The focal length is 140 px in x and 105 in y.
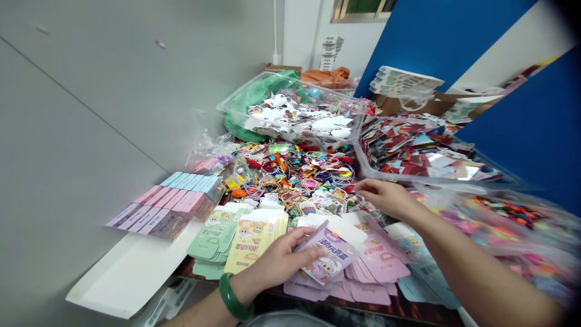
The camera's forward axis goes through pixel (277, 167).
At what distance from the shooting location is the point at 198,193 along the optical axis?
0.350 metres

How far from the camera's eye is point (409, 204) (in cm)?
21.9

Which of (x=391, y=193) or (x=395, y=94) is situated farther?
(x=395, y=94)

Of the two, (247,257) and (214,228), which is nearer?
(247,257)

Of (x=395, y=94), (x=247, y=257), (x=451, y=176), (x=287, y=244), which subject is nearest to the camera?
(x=287, y=244)

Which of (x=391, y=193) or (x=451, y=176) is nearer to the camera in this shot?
(x=391, y=193)

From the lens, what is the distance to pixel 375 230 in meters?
0.307

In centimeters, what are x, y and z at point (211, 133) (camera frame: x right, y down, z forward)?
(-25.1, -17.2, 54.1)

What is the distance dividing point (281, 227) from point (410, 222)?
22.4 cm

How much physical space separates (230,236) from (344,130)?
49.8 cm

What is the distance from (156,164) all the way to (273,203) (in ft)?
1.096

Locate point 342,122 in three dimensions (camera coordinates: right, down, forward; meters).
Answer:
(0.228, -0.209, 0.495)

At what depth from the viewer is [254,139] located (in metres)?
0.609

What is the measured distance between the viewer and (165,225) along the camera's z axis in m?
0.310

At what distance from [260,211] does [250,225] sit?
0.145 feet

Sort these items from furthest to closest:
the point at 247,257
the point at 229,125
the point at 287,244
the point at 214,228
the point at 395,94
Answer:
the point at 395,94 > the point at 229,125 > the point at 214,228 > the point at 247,257 > the point at 287,244

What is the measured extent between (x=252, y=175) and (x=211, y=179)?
0.377ft

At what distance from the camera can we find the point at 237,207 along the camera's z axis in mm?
357

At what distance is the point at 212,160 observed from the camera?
476 mm

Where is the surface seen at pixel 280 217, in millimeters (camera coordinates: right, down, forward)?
(8, 152, 326)

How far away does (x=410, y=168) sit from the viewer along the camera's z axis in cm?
38.5

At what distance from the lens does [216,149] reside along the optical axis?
503mm

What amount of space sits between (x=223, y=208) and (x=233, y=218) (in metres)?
0.048
